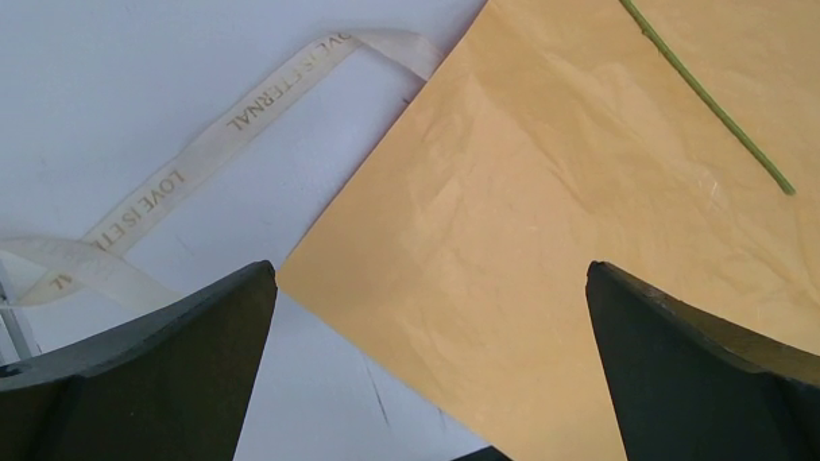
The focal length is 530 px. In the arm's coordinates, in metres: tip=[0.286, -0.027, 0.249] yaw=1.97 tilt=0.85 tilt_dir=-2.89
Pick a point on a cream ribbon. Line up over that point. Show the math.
Cream ribbon: pixel (88, 262)
Spot straight below the gripper: (383, 222)
Offset right in the picture: about -0.190 m
Offset up in the picture: about -0.023 m
Picture right, in the arm's axes = (cos(yaw), sin(yaw)) = (cos(1.97), sin(1.97)) = (-0.389, 0.921)
Picture up, in the arm's axes = (-sin(yaw), cos(yaw)) = (-0.921, -0.389)
Move = offset right * picture right + offset up * picture up = -0.190 * (-0.389, 0.921) + (-0.023) * (-0.921, -0.389) = (0.095, -0.166) m
Target = tip + move = (0.286, -0.027) + (0.095, -0.166) = (0.381, -0.193) m
Length of the move = sqrt(0.095^2 + (-0.166)^2) = 0.191 m
Lined up to begin with (within 0.02 m)? 0.191 >= 0.02, so no
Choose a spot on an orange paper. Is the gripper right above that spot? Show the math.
Orange paper: pixel (556, 150)
Spot straight below the gripper: (383, 222)
Offset right in the picture: about 0.125 m
Offset up in the picture: about 0.052 m
Picture right, in the arm's axes = (cos(yaw), sin(yaw)) = (cos(1.97), sin(1.97)) = (-0.389, 0.921)
Picture up, in the arm's axes = (-sin(yaw), cos(yaw)) = (-0.921, -0.389)
Move = offset right * picture right + offset up * picture up = 0.125 * (-0.389, 0.921) + 0.052 * (-0.921, -0.389) = (-0.097, 0.095) m
Target = tip + move = (0.286, -0.027) + (-0.097, 0.095) = (0.189, 0.068) m
Length of the move = sqrt((-0.097)^2 + 0.095^2) = 0.136 m
Lined up (within 0.02 m)? 0.136 >= 0.02, so no
